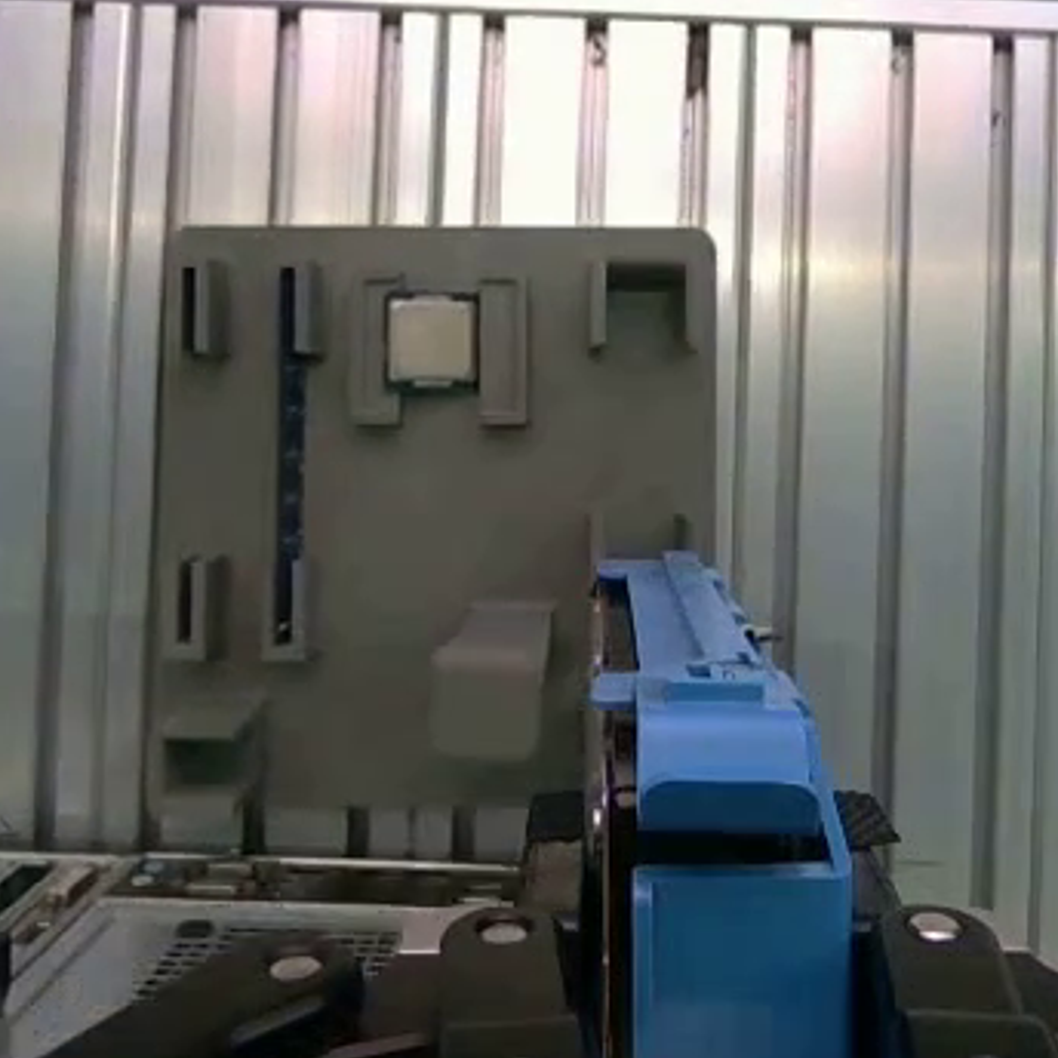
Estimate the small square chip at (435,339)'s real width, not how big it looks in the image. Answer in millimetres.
About 33mm
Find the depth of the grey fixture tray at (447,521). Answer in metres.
About 0.458m
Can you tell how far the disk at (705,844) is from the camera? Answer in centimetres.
About 12.3cm
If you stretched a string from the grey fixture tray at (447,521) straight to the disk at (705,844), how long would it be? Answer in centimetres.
About 34.3cm
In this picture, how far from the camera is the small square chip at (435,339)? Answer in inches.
About 17.8in
